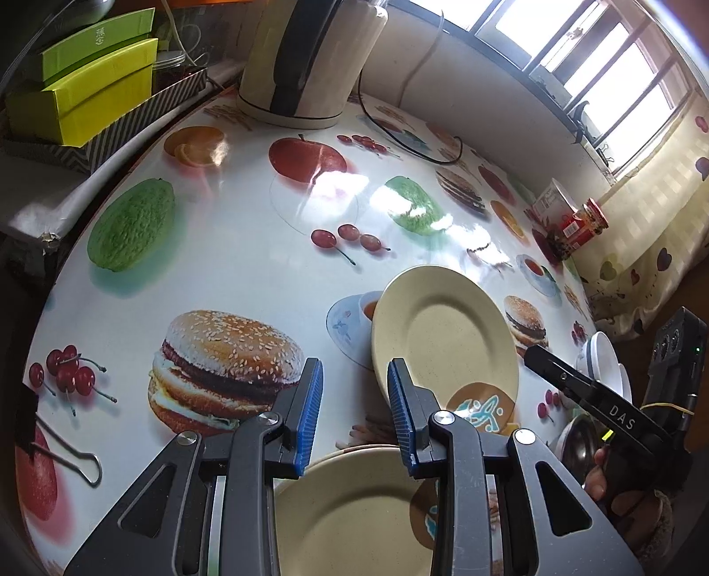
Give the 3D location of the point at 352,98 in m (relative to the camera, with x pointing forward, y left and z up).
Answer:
(0.383, 0.001, 0.348)

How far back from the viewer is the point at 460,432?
0.068m

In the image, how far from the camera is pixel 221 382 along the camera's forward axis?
0.457 ft

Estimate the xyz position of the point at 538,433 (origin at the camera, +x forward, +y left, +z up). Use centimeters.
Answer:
(21.2, -19.7, -14.5)

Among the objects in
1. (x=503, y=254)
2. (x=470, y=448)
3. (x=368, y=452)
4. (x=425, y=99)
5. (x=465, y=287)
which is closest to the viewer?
(x=470, y=448)

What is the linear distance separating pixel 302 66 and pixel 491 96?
0.448m

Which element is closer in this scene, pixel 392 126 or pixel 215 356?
pixel 215 356

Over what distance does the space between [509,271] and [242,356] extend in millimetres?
317

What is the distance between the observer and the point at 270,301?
173 millimetres

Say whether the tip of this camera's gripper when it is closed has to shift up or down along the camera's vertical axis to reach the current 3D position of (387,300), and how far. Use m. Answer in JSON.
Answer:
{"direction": "up", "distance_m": 0.032}

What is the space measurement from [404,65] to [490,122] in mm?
220

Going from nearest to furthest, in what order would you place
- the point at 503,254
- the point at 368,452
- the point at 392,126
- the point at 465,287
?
the point at 368,452, the point at 465,287, the point at 503,254, the point at 392,126

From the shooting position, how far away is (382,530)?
0.411 feet

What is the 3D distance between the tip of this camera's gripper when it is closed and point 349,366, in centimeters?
4.5

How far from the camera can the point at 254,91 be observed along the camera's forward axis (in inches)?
9.12

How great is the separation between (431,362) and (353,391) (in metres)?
0.062

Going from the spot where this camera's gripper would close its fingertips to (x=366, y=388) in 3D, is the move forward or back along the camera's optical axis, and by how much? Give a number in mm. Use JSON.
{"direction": "forward", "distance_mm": 41}

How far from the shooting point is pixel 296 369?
0.160m

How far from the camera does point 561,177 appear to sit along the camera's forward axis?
0.497 m

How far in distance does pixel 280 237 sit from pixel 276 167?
3.36 inches

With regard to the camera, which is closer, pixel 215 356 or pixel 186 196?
pixel 215 356

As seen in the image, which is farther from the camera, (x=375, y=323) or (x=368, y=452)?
(x=375, y=323)

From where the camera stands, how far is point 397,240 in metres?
0.245

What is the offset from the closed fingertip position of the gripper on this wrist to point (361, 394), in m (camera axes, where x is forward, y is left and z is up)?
(0.038, -0.006, -0.028)

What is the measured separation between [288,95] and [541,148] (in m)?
0.575

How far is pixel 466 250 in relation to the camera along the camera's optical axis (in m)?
0.285

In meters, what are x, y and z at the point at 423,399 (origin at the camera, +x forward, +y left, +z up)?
(0.087, -0.024, -0.035)
